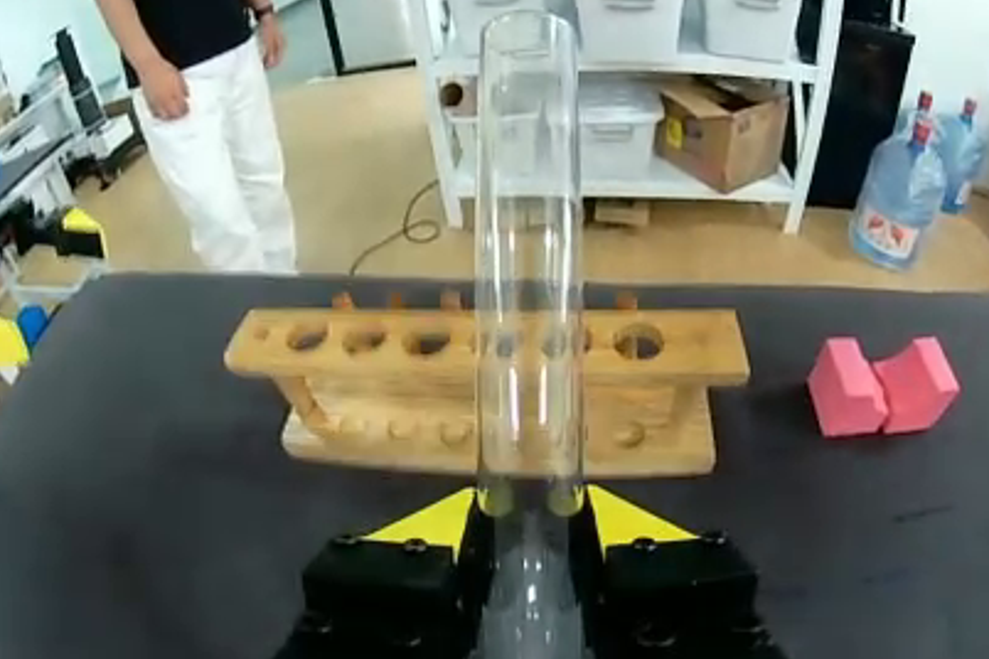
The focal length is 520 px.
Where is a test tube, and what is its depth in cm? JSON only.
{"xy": [525, 205], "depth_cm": 9.4}
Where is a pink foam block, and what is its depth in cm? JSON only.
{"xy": [918, 382], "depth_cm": 24.3}
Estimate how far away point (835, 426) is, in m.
0.26
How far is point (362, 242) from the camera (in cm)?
172.9
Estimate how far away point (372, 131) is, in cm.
236.6
